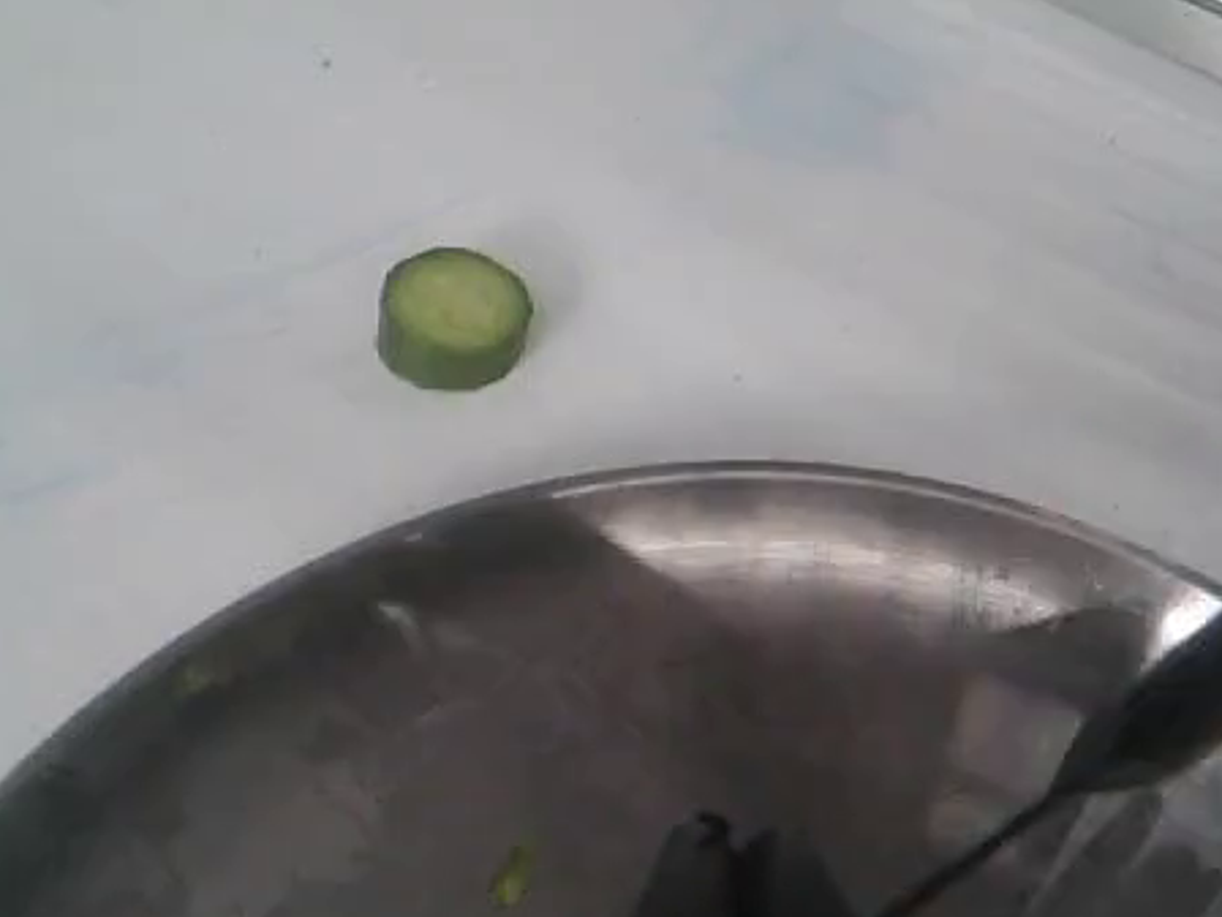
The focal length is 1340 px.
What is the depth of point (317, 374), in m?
0.25
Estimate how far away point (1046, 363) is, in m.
0.27
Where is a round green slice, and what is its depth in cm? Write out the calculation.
Location: (458, 314)
Edge pixels: (379, 318), (529, 318)
Size in pixels = 529 − 379 = 150 px
Physical size ≈ 2.7 cm
Depth = focal length × physical size ÷ size in pixels = 1340 × 2.7 ÷ 150 = 24.1 cm
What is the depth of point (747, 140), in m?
0.30
